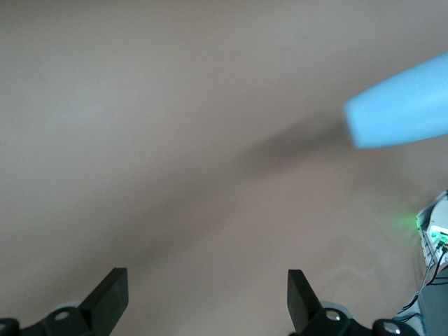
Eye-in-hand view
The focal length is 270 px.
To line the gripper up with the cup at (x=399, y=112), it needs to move 7.6in to the right.
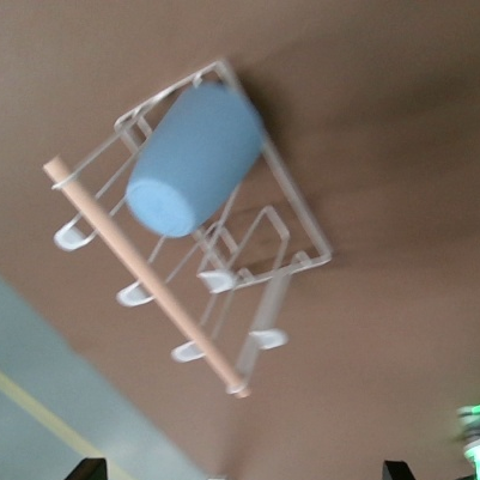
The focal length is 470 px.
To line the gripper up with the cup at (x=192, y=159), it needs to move 2.0in to the left.
